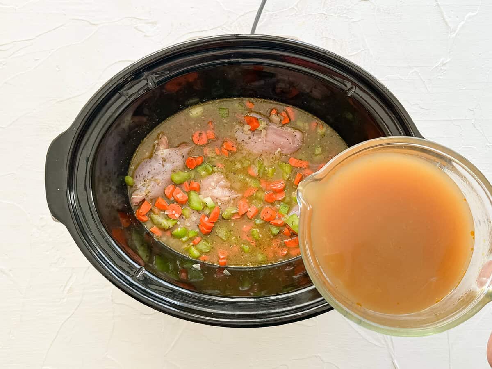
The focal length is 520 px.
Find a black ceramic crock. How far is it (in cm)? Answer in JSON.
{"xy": [154, 102], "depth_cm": 52.5}
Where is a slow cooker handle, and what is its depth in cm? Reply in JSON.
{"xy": [58, 175], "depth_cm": 46.6}
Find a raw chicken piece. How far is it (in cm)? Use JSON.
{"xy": [158, 170], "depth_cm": 56.9}
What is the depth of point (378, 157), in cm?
41.8
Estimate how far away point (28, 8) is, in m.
0.561
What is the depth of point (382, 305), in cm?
40.9
